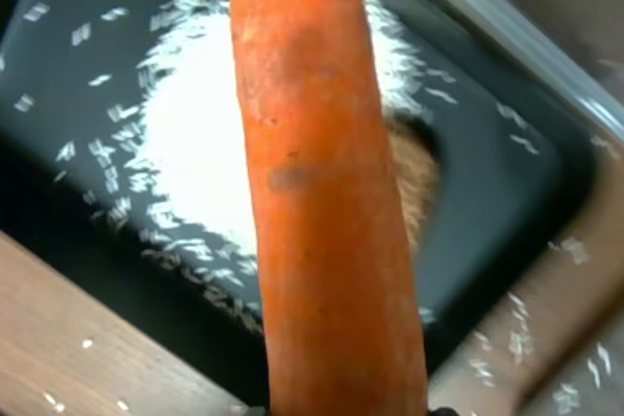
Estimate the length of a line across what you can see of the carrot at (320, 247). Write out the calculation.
Real size ~ 2.4 cm
Endpoints: (260, 253), (404, 239)
Size in the image = sqrt((404 - 260)**2 + (253 - 239)**2) = 145 px
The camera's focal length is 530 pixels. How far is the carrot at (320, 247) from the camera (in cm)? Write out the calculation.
Distance from the camera = focal length * real size / size in the image = 530 * 2.4 / 145 = 8.8 cm
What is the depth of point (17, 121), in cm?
26.1
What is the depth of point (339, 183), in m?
0.083
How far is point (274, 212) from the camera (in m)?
0.085
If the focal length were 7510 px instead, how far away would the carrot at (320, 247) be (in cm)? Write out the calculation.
Distance from the camera = focal length * real size / size in the image = 7510 * 2.4 / 145 = 124.3 cm
